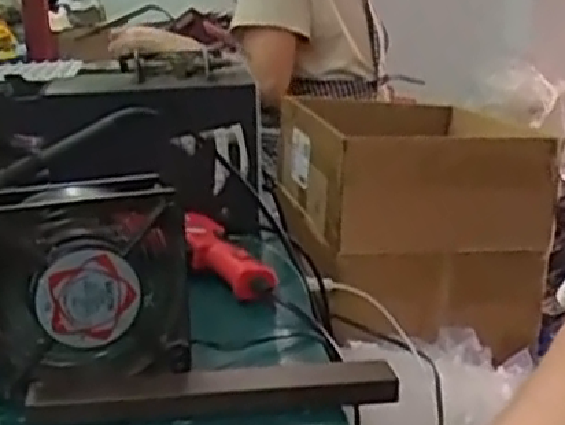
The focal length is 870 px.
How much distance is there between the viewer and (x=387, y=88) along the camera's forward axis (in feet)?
5.166

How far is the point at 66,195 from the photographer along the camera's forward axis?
1.651 feet

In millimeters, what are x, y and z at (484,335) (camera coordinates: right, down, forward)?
(243, 148, 1071)

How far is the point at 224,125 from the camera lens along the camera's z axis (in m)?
0.746

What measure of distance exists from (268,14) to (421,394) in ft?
2.547

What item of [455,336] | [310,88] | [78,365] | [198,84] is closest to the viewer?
[78,365]

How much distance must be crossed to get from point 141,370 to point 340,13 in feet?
3.676

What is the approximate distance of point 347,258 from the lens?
1008mm

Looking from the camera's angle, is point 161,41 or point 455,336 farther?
point 161,41

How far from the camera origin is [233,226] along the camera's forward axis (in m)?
0.783

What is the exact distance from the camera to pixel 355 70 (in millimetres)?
1526

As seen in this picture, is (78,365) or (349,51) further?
(349,51)

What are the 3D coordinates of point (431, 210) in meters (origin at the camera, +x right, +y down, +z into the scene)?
(0.174, -0.002, 1.042)

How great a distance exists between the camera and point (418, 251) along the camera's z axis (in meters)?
1.044

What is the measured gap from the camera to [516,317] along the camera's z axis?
1.086 metres

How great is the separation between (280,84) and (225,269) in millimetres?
808

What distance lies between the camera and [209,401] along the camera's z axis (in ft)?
1.579

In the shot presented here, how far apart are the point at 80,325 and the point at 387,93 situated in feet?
3.791

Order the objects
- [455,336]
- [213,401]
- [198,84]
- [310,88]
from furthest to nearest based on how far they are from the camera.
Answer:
1. [310,88]
2. [455,336]
3. [198,84]
4. [213,401]

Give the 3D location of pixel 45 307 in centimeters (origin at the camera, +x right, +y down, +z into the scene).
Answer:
(-13.4, 5.4, 48.7)

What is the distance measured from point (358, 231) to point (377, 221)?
0.027 metres

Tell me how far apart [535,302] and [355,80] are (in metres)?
0.574

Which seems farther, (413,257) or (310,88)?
(310,88)
